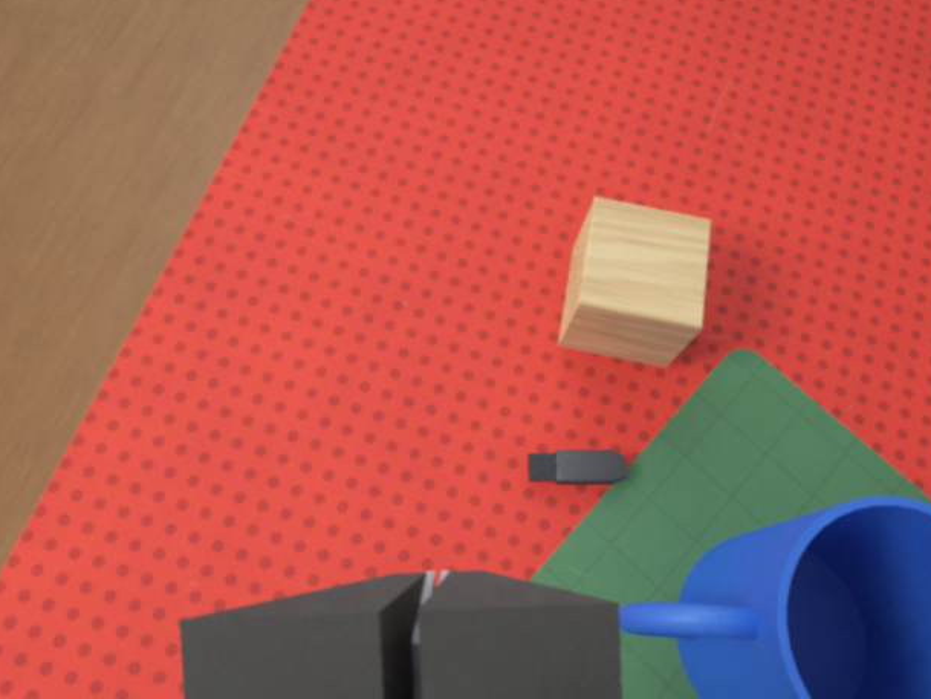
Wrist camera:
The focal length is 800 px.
(1) What movement along the gripper's own three axes takes its tips to the cube in cm?
Solution: 7.0 to the right, 5.6 up, 20.5 forward
(2) Tell me the sideways offset of the plug relative to the end effector. (in cm)
Solution: 4.6 to the right
(3) From the hand camera, give the surface at (500, 282)'s vertical offset from the gripper centerline. (in cm)
Solution: 5.8 up
